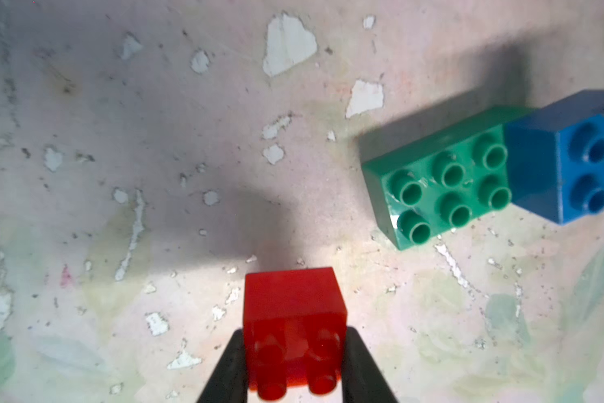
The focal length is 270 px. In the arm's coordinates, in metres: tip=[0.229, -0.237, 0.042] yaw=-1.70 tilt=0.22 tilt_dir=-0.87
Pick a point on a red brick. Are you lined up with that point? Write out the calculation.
Red brick: at (293, 308)
Where the gripper would land: (294, 331)
Gap right in the picture ≈ -0.001 m
Gap up in the picture ≈ 0.015 m
Picture right, in the arm's axes = (cos(yaw), sin(yaw)) = (cos(-1.70), sin(-1.70)) = (-0.129, -0.992)
Picture up, in the arm's axes = (-sin(yaw), cos(yaw)) = (0.992, -0.129)
Move = gap right × picture right + gap up × picture up = -0.001 × (-0.129, -0.992) + 0.015 × (0.992, -0.129) = (0.015, -0.001) m
New position = tip + move = (0.229, -0.237) + (0.015, -0.001) = (0.244, -0.238) m
Length of the move = √(0.015² + (-0.001)²) = 0.015 m
Lined up (within 0.02 m)? 0.015 < 0.02, so yes
